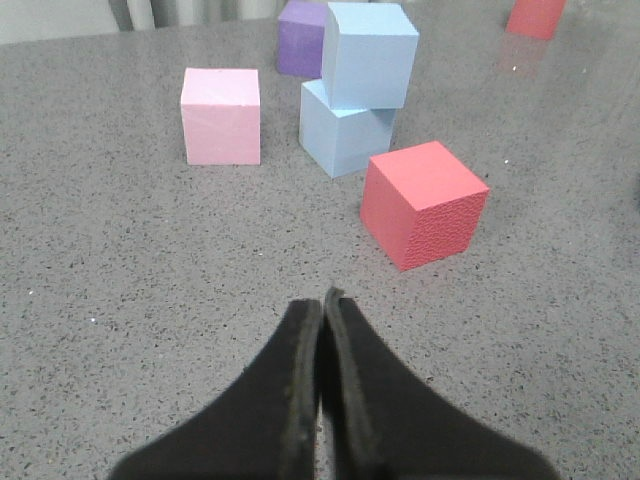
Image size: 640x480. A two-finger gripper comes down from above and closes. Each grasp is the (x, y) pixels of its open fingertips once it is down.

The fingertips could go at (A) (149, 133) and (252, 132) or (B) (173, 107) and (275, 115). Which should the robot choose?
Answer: B

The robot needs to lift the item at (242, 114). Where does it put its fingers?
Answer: [[174, 117], [272, 117]]

